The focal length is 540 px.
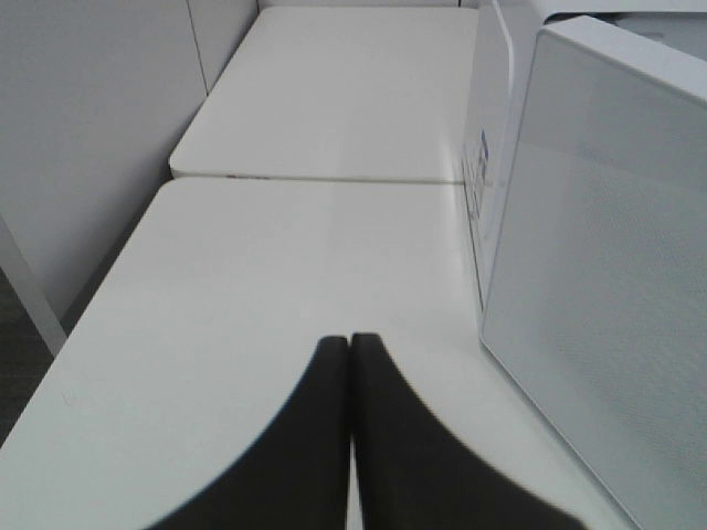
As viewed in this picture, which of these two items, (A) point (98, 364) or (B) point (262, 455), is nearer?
(B) point (262, 455)

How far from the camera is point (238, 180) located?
2.077 feet

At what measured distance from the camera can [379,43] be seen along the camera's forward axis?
0.935 m

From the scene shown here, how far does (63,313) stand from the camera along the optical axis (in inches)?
20.66

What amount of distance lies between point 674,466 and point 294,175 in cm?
46.4

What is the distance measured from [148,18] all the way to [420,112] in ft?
1.160

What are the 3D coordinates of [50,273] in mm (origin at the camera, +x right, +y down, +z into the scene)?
(-275, 30, 502)

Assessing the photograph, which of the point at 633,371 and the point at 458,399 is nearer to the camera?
the point at 633,371

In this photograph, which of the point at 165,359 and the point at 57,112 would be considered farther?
the point at 57,112

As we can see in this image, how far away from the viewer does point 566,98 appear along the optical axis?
0.276m

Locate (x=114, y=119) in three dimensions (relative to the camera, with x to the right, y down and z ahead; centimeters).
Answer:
(-24.8, -12.7, 57.5)

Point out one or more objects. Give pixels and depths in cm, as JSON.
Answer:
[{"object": "open microwave door", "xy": [598, 288], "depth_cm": 29.8}]

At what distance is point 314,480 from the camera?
2.66 inches

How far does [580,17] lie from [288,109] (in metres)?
0.534

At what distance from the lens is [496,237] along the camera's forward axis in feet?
1.215

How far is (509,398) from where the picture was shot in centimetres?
39.7

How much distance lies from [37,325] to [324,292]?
280 millimetres

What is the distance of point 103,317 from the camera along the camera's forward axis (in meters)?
0.474
